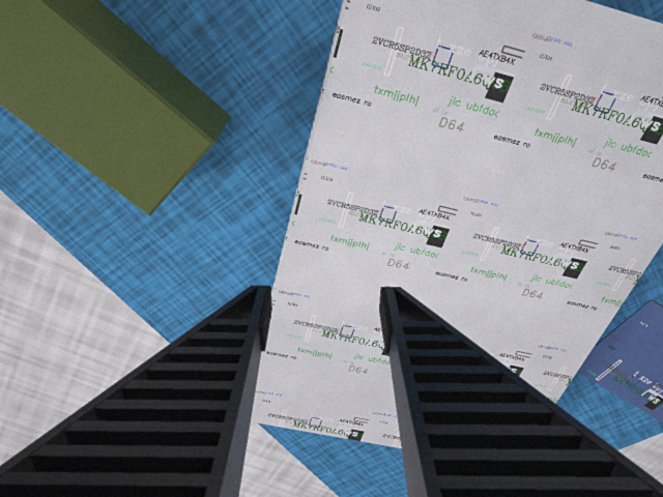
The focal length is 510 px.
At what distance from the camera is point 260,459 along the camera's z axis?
313 mm

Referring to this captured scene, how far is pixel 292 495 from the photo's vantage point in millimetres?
331

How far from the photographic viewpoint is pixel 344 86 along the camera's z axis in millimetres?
191

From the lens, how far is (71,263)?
0.243m

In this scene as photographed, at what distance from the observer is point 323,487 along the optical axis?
32.7 centimetres

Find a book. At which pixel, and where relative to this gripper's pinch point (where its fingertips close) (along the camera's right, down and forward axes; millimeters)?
(486, 189), offset (65, -35, 102)

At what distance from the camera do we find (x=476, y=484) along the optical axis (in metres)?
0.063

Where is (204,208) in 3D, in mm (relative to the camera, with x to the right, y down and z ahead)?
(-57, -18, 228)

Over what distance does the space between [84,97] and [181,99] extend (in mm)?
31

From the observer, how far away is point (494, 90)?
0.192 meters

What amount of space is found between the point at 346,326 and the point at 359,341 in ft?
0.037

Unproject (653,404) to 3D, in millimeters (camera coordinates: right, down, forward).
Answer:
(181, 88, 289)

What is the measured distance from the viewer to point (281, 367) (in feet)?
0.852

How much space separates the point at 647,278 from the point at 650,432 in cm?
11.3

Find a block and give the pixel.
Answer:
(77, 85)

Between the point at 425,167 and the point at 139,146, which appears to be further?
the point at 425,167

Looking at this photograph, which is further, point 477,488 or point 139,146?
point 139,146

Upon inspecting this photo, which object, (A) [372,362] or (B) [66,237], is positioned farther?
(A) [372,362]

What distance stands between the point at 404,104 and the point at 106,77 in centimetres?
10.5
